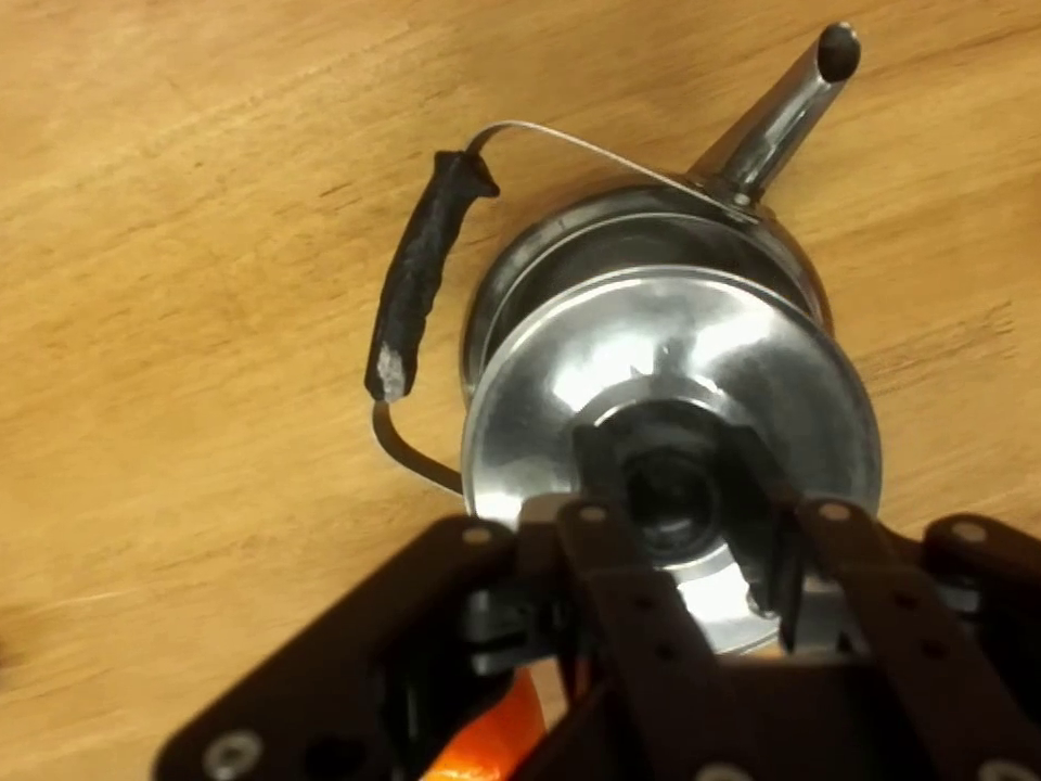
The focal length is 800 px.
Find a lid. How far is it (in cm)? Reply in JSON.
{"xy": [658, 332], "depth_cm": 17.4}
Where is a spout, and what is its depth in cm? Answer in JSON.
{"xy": [735, 169], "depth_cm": 22.2}
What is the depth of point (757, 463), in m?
0.153
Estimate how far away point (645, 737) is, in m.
0.073
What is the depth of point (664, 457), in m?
0.168
